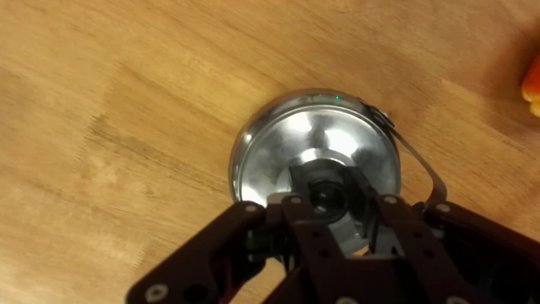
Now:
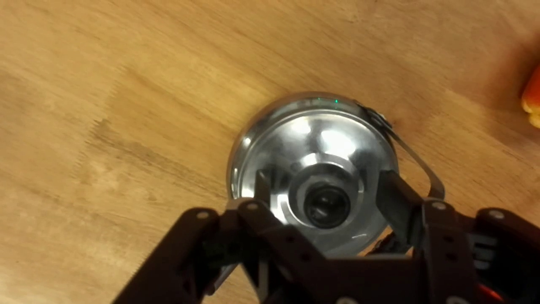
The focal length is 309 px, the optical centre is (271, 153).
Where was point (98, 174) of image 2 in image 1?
[97, 168]
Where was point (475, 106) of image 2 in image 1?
[473, 95]
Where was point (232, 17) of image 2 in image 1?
[223, 11]
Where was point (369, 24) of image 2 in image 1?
[362, 14]
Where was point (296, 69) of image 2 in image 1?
[288, 62]
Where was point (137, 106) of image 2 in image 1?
[133, 101]
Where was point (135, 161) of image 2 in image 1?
[132, 155]
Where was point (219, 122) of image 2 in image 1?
[213, 116]
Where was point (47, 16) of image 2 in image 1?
[44, 15]
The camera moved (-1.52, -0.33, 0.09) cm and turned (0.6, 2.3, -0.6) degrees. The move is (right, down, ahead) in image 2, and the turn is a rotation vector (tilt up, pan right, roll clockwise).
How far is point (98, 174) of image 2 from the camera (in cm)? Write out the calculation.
Same point in image 1: (97, 168)
Lens distortion: small
Corrected for the turn = (97, 168) rotated by (-0.6, -2.3, 0.6) degrees = (80, 170)
Shift in x = 80 - 98 = -18 px
Pixels from centre = 80 - 271 = -191 px
Depth = (focal length * move right - pixels from centre * move ahead) / shift = (309 * (-1.52) - (-191) * 0.09) / (-18) = (-469.68 - (-17.19)) / (-18) = -452.49 / (-18) = 25.1 cm
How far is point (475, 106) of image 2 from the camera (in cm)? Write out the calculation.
Same point in image 1: (473, 95)
Lens distortion: small
Corrected for the turn = (473, 95) rotated by (-0.6, -2.3, 0.6) degrees = (456, 102)
Shift in x = 456 - 475 = -19 px
Pixels from centre = 456 - 271 = 185 px
Depth = (focal length * move right - pixels from centre * move ahead) / shift = (309 * (-1.52) - 185 * 0.09) / (-19) = (-469.68 - 16.65) / (-19) = -486.33 / (-19) = 25.6 cm
